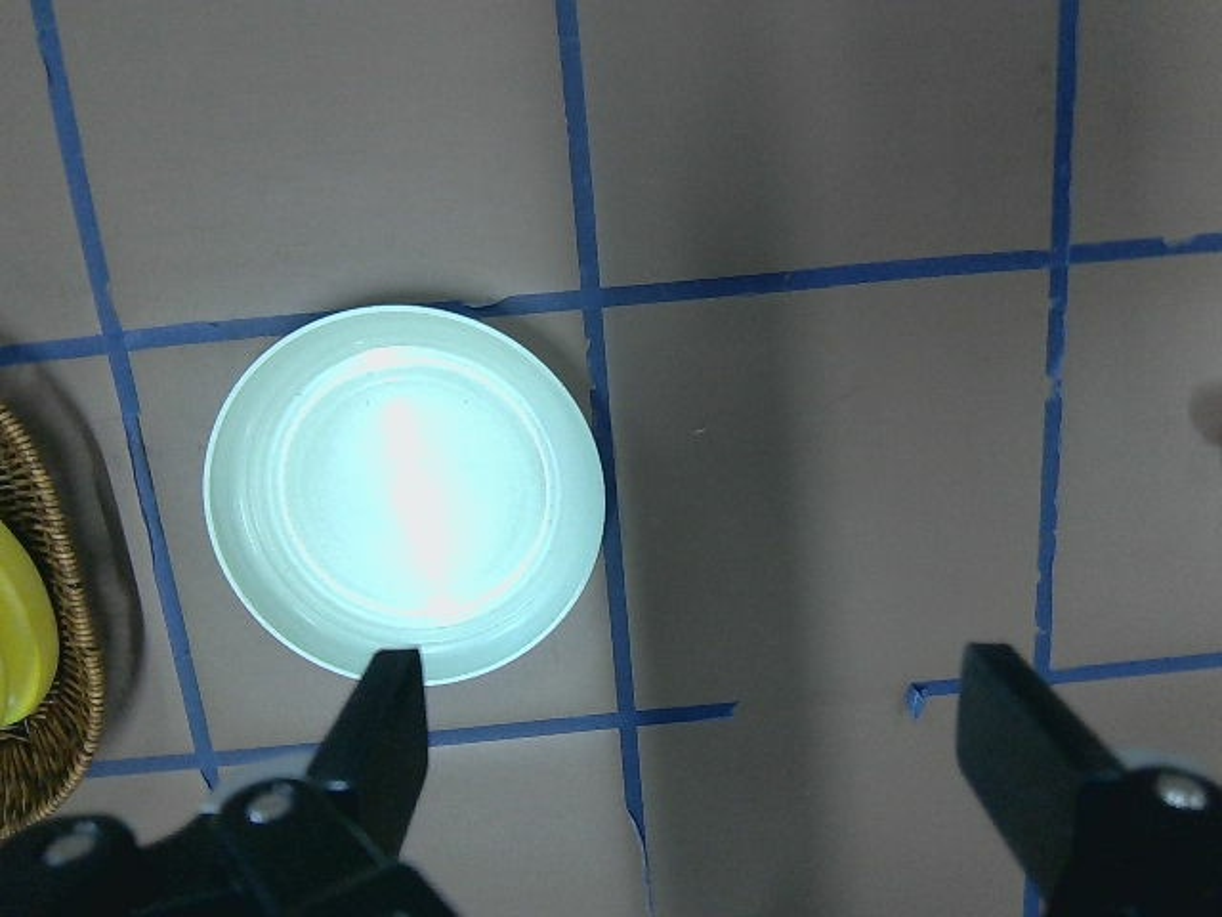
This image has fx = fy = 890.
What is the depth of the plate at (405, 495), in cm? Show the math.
Actual size ≈ 19.8 cm
Opposite edges: (205, 494), (604, 494)
Size in the image = 604 − 205 = 399 px
Distance from the camera = focal length × actual size ÷ size in the image = 890 × 19.8 ÷ 399 = 44.2 cm
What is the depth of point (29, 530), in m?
0.450
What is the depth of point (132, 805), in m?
0.508
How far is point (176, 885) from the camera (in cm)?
9.6
